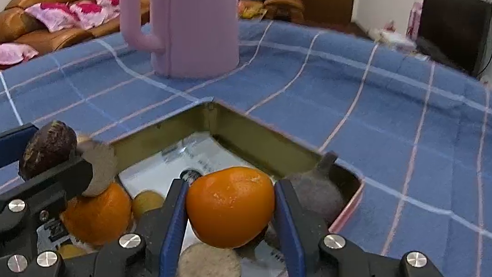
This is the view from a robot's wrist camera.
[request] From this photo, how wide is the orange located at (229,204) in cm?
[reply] 3.5cm.
